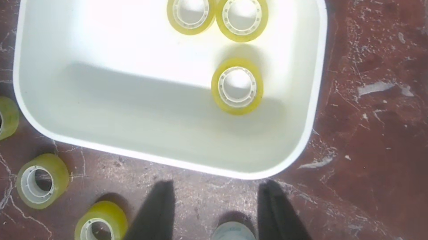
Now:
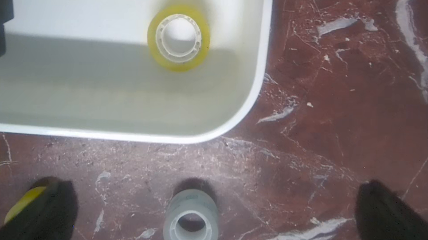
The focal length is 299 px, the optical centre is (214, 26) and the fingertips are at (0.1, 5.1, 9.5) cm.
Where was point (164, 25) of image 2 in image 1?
[226, 74]
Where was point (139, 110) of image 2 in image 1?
[201, 145]
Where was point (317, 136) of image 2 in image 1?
[353, 188]
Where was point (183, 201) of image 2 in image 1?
[228, 231]
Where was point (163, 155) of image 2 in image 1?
[212, 186]
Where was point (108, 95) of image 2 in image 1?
[173, 128]
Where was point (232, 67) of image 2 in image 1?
[281, 116]
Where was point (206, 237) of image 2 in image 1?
out of view
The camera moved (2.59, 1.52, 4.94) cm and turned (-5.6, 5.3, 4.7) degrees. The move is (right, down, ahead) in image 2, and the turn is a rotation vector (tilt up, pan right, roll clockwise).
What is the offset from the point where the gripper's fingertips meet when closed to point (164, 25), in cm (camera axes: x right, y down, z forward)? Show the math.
Same point in image 1: (226, 74)
Lens distortion: small
Without the rotation = (226, 74) rotated by (5.6, -5.3, -4.7) degrees = (201, 44)
Shift in x = 201 - 164 = 37 px
Pixels from centre = 201 - 214 = -13 px
Depth = (focal length * move right - pixels from centre * move ahead) / shift = (299 * 2.59 - (-13) * 4.94) / 37 = (774.41 - (-64.22)) / 37 = 838.63 / 37 = 22.7 cm
Right of the camera = (x - centre x) * depth / focal length = (164 - 214) * 22.7 / 299 = -3.8 cm
Down from the camera = (y - centre y) * depth / focal length = (25 - 26) * 22.7 / 299 = -0.1 cm
Offset = (right, down, depth) - fingertips = (-3.8, -0.1, 22.7) - (0.1, 5.1, 9.5) = (-3.9, -5.2, 13.2) cm
Between the fingers? no
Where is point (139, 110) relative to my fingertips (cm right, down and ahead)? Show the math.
Same point in image 1: (201, 145)
Lens distortion: small
Without the rotation = (201, 145) rotated by (5.6, -5.3, -4.7) degrees = (182, 115)
Shift in x = 182 - 139 = 43 px
Pixels from centre = 182 - 214 = -32 px
Depth = (focal length * move right - pixels from centre * move ahead) / shift = (299 * 2.59 - (-32) * 4.94) / 43 = (774.41 - (-158.08)) / 43 = 932.49 / 43 = 21.7 cm
Right of the camera ≈ -5.4 cm
Down from the camera ≈ 5.7 cm
Offset = (right, down, depth) - fingertips = (-5.4, 5.7, 21.7) - (0.1, 5.1, 9.5) = (-5.5, 0.6, 12.2) cm
Between the fingers? no
